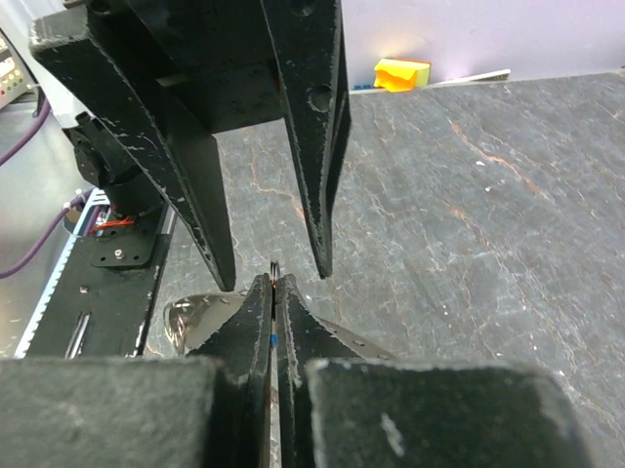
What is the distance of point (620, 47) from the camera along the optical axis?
71.3cm

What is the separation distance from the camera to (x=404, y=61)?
2.288 feet

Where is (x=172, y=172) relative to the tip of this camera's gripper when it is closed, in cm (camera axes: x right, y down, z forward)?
(-3.9, -4.0, 0.5)

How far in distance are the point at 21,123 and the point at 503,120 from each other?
0.762 m

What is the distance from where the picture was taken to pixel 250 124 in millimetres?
201

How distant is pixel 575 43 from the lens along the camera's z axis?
707mm

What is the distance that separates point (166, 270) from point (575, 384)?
0.399 meters

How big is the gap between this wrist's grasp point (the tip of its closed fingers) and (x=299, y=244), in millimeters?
326

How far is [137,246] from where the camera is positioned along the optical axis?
47.0cm

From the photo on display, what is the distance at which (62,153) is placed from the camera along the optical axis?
2.019ft

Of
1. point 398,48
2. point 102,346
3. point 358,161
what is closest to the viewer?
point 102,346

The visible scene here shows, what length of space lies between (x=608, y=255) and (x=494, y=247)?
107 mm

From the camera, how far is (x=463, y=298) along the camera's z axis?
41.8 cm

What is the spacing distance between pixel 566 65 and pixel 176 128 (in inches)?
30.90

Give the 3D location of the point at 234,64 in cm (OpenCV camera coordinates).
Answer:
(-2.9, -6.3, 15.5)

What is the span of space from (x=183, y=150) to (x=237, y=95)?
3.6cm

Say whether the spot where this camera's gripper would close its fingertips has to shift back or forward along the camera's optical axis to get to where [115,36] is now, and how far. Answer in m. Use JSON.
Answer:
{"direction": "back", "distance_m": 0.021}

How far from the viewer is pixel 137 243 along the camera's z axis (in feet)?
1.551

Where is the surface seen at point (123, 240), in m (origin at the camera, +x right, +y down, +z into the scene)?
(-0.221, 0.007, 0.477)

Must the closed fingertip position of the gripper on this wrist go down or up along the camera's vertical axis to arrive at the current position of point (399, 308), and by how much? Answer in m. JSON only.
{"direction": "down", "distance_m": 0.055}

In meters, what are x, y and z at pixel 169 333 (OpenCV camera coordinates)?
(-0.136, 0.095, 0.392)

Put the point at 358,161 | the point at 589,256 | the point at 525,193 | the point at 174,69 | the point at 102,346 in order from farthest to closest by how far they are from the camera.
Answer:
the point at 358,161
the point at 525,193
the point at 589,256
the point at 102,346
the point at 174,69

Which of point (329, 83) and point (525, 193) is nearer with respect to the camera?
point (329, 83)

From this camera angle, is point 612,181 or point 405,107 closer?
point 612,181

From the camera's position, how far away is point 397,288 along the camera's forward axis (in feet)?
1.409

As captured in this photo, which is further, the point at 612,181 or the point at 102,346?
the point at 612,181

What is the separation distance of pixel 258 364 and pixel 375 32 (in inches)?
27.82
